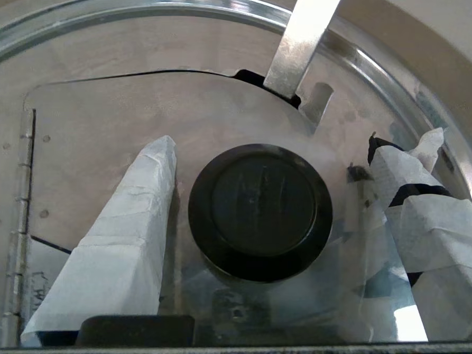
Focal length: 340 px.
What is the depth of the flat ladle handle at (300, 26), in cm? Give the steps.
Physical size ≈ 1.4 cm
Opposite edges: (288, 21), (321, 37)
Size in pixels = √((321 - 288)² + (37 - 21)²) = 37 px
Distance = focal length · physical size / size in pixels = 340 · 1.4 / 37 = 12.9 cm
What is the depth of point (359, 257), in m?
0.12
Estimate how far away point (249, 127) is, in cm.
13.8
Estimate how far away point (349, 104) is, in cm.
14.7
